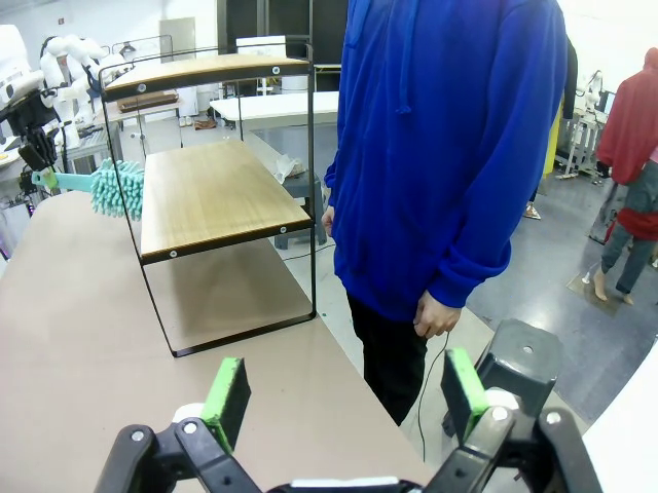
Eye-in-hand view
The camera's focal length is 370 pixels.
Depth reading at the blue hoodie at <442, 144>?
Roughly 0.507 m from the viewpoint.

Depth reading at the shelf at <207, 189>?
Roughly 0.504 m from the viewpoint.

Depth reading at the point at <469, 376>?
Roughly 0.117 m from the viewpoint.

